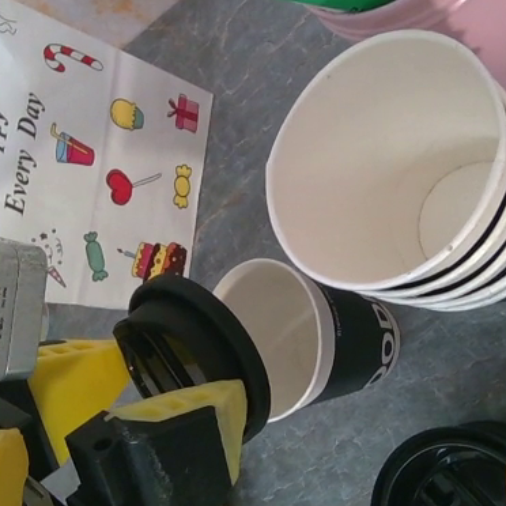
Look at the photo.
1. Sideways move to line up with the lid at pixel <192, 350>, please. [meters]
0.032 m left
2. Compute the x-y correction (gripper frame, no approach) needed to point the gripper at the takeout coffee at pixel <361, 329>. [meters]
0.052 m right, 0.095 m down
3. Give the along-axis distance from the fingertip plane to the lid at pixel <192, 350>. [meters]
0.117 m
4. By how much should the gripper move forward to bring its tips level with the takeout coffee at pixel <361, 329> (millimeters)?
182 mm
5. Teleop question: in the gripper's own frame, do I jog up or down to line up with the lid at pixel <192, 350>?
down
